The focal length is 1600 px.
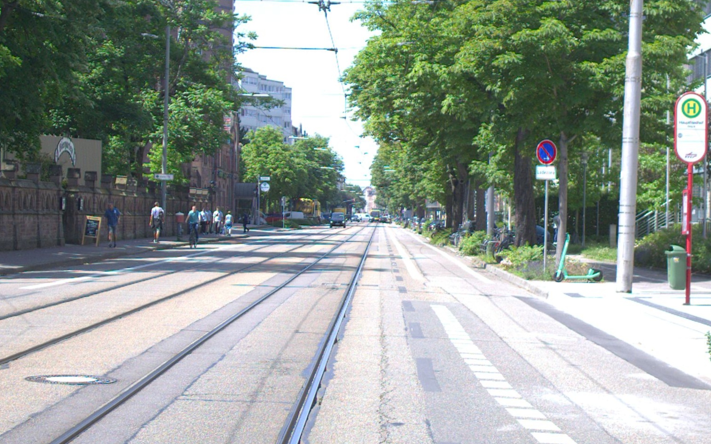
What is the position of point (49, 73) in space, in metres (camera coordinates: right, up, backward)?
(-11.06, 5.34, -57.83)

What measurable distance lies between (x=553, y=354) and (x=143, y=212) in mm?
55769

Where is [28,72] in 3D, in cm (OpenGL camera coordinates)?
(-1134, 514, -5546)

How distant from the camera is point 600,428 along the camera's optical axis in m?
12.0

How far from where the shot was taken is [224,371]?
15382 mm

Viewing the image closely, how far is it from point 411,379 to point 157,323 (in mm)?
7213

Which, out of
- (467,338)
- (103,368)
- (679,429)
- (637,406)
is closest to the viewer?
(679,429)

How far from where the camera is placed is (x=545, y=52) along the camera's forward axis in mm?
37661

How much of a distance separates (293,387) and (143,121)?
2504 inches

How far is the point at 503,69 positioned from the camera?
1573 inches

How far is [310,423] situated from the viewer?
38.9 feet

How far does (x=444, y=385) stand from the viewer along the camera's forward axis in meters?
14.5

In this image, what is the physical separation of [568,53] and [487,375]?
23175 mm

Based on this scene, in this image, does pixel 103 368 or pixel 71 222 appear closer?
pixel 103 368

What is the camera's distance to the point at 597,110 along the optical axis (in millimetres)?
39899

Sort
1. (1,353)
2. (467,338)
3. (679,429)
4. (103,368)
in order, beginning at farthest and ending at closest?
(467,338)
(1,353)
(103,368)
(679,429)

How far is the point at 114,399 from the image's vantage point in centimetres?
1289

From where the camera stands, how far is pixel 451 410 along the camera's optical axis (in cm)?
1267

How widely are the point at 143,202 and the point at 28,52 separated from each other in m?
19.0

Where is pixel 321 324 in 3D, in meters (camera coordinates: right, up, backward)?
(-0.46, -1.38, -21.78)

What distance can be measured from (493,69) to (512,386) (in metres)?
26.2

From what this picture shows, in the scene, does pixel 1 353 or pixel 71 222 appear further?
pixel 71 222

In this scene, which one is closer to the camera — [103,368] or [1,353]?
[103,368]
